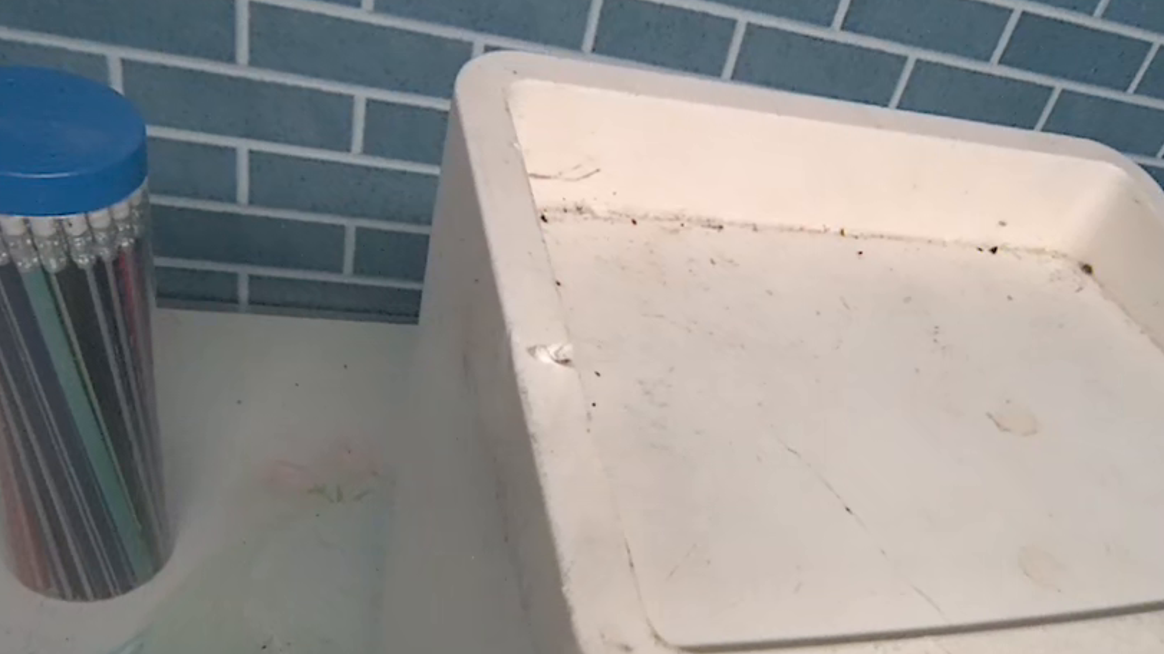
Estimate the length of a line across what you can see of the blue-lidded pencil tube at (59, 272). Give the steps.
Real size ~ 20.9 cm
Edges: (12, 66), (131, 589)
Apparent size = sqrt((131 - 12)**2 + (589 - 66)**2) = 536 px
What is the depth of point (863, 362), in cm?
28.9
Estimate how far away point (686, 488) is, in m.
0.227
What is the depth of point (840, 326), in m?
0.299
